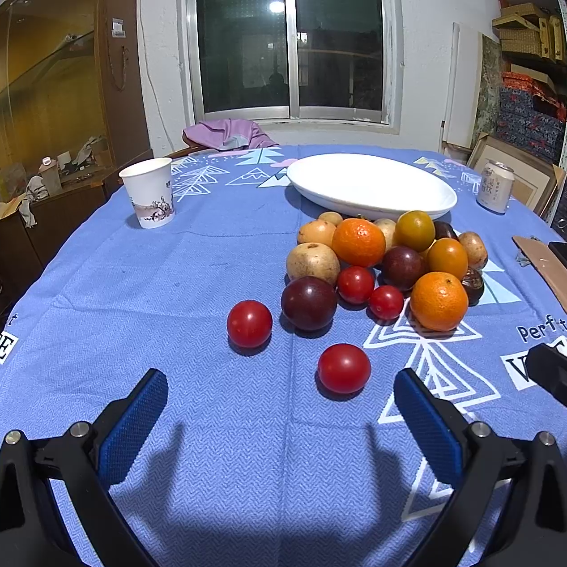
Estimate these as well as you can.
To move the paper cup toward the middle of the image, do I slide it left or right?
right
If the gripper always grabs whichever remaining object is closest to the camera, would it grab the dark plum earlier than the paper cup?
yes
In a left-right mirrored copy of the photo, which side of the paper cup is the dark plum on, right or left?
left
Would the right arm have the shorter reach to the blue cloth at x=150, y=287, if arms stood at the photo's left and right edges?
no
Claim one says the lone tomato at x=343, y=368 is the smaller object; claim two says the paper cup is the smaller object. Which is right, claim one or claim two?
claim one
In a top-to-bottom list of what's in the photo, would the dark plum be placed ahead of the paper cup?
no
